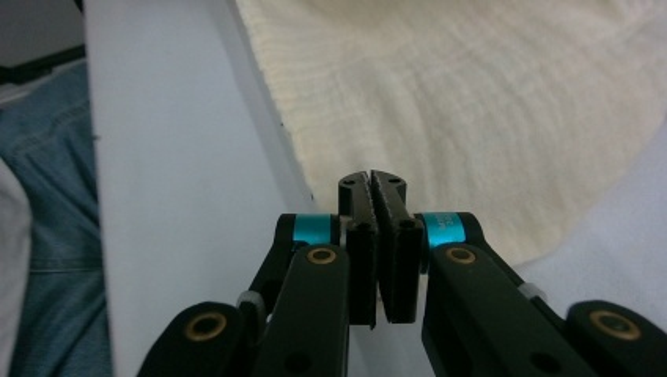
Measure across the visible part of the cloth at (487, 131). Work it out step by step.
Physical span ≈ 13.7 cm
Opposite edges: (290, 131), (652, 131)
Apparent span = 652 - 290 = 362 px
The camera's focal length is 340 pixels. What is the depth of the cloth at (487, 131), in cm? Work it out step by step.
Distance from the camera = focal length × physical span / apparent span = 340 × 13.7 / 362 = 12.9 cm
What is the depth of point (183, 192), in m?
0.141
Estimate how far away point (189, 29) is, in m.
0.195
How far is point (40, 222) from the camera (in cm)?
25.0
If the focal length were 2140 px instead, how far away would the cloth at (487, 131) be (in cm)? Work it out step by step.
Distance from the camera = focal length × physical span / apparent span = 2140 × 13.7 / 362 = 81.0 cm
